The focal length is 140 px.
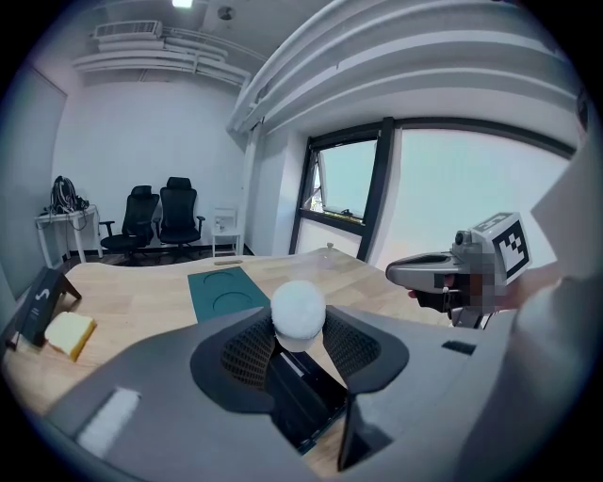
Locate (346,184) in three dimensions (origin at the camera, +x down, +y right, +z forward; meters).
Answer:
(-0.592, 0.493, 1.453)

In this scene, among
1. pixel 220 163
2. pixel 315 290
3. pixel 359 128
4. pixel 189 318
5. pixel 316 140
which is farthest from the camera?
pixel 220 163

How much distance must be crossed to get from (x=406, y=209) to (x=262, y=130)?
2.183m

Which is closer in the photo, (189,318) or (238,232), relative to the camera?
(189,318)

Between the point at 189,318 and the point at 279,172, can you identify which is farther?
the point at 279,172

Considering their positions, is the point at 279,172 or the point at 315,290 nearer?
the point at 315,290

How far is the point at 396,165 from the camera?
0.894 metres

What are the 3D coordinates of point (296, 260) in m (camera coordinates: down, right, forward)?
(0.104, -0.023, 0.694)

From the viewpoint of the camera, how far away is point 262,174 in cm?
194.2

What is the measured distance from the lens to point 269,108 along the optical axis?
1.184 metres

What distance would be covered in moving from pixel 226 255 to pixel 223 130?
1.998m

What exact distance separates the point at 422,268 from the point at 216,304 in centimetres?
34.7

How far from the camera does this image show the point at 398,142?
84.1 cm

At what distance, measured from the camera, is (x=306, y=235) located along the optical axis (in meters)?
1.706

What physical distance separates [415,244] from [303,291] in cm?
111.1

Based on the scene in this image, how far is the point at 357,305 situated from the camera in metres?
0.418

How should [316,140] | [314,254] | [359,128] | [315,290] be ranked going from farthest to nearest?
[316,140], [359,128], [314,254], [315,290]

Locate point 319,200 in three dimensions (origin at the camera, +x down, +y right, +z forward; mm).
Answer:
(-511, 253, 1849)

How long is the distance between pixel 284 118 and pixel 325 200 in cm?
117.0

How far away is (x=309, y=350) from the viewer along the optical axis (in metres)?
0.252

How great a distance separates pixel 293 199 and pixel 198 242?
171.6cm

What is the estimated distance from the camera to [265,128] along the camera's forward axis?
1.755 metres

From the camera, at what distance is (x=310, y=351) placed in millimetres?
250
